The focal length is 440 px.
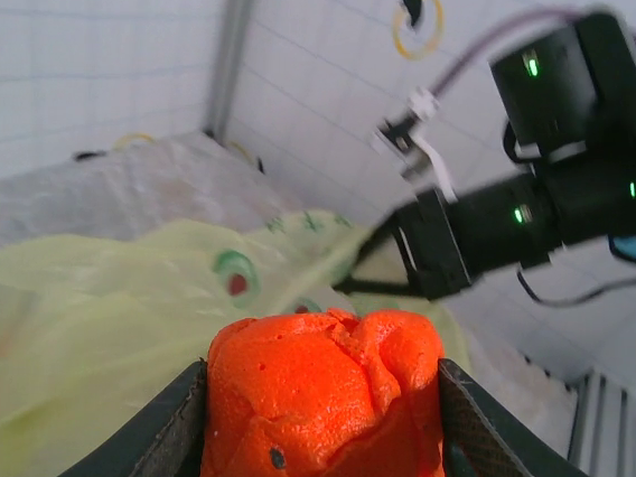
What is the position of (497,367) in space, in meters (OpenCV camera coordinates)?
(0.231, 0.166, 0.565)

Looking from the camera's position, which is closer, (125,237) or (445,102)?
(125,237)

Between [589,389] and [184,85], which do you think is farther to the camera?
[184,85]

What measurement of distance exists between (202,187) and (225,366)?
1.960 feet

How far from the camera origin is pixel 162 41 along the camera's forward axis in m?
0.645

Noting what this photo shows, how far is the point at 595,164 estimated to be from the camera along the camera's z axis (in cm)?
24.3

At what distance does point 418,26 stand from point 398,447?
0.604 meters

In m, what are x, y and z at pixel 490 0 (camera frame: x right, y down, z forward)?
(0.208, -0.287, 0.522)

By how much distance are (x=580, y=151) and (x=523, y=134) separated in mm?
32

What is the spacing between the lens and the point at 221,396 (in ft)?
0.249

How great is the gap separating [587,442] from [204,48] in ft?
2.532

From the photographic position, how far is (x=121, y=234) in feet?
1.742

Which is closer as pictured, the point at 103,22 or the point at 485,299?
the point at 103,22

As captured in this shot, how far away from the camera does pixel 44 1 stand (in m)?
0.487

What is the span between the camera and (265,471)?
0.249 ft

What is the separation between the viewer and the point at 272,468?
76 millimetres

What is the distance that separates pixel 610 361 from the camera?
23.59 inches

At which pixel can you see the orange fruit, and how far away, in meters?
[321, 393], 0.081 meters
